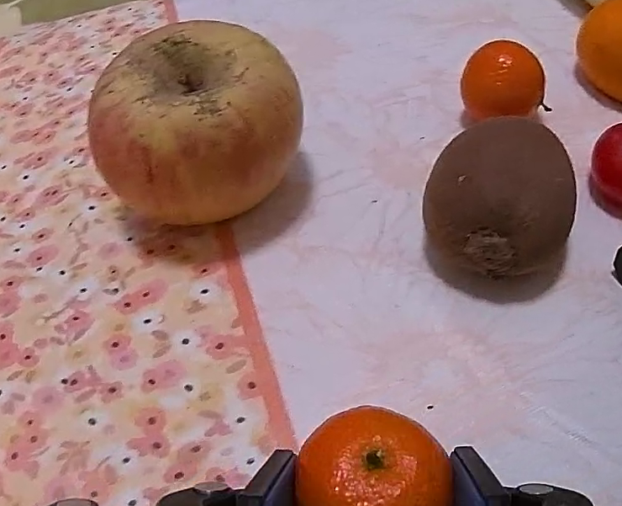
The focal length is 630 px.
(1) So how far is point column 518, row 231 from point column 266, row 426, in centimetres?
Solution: About 9.3 centimetres.
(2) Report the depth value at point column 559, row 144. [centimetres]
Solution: About 20.1 centimetres.
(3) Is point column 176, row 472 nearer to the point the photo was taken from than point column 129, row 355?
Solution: Yes.
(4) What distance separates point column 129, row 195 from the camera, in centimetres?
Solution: About 19.6 centimetres.
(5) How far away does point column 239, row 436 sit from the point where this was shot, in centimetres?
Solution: About 17.3 centimetres.
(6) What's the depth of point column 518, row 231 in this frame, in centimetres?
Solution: About 17.8 centimetres.
